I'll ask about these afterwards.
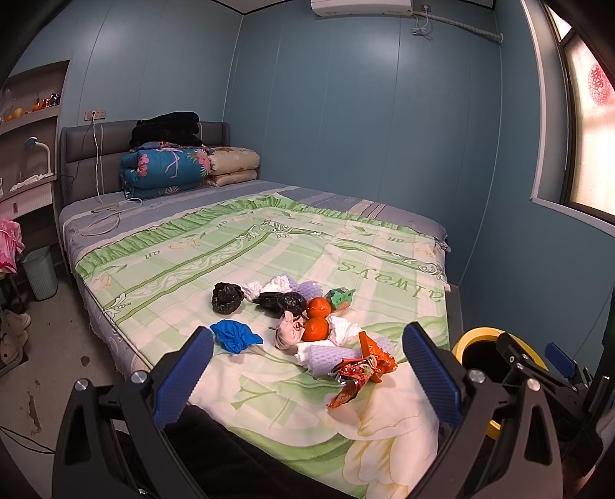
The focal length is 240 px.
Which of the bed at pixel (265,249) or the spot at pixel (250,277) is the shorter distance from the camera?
The spot at pixel (250,277), I think.
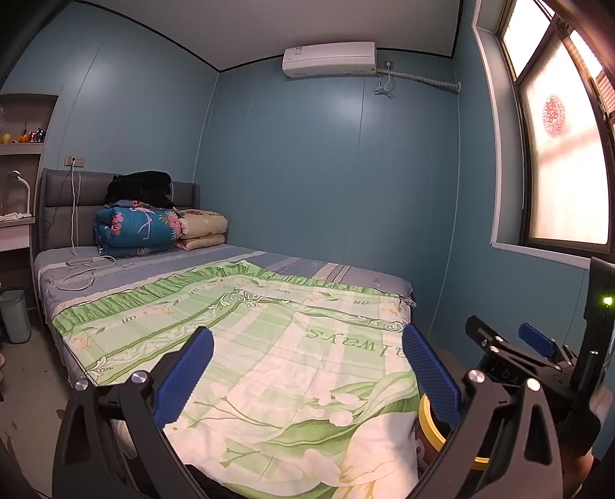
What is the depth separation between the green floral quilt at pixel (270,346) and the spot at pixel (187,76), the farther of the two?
About 117.9 cm.
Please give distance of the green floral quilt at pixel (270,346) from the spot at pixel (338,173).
~164.4 cm
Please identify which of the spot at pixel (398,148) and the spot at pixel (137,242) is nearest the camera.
I'd say the spot at pixel (137,242).
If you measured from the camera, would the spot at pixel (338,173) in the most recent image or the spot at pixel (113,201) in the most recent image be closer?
Looks like the spot at pixel (113,201) in the most recent image.
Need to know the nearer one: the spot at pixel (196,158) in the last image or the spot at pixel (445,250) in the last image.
The spot at pixel (445,250) in the last image, by the look of it.
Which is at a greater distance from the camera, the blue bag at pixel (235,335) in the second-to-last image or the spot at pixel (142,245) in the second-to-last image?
It's the spot at pixel (142,245) in the second-to-last image.
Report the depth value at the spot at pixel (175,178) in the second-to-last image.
Estimated at 138.0 cm.
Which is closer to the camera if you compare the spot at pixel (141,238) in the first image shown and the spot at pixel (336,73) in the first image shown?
I'd say the spot at pixel (141,238) in the first image shown.
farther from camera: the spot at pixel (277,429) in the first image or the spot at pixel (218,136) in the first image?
I'd go with the spot at pixel (218,136) in the first image.
